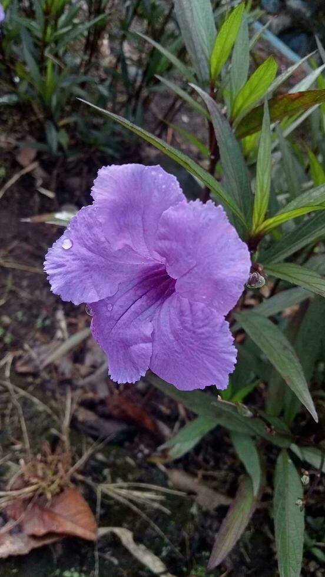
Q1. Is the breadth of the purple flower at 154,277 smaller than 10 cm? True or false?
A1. True

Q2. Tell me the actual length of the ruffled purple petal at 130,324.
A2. Around 2.6 cm

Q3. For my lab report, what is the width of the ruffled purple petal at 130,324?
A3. Around 1.4 cm

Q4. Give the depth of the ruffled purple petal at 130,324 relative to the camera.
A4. Around 17.2 cm

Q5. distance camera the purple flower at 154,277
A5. Around 17.6 cm

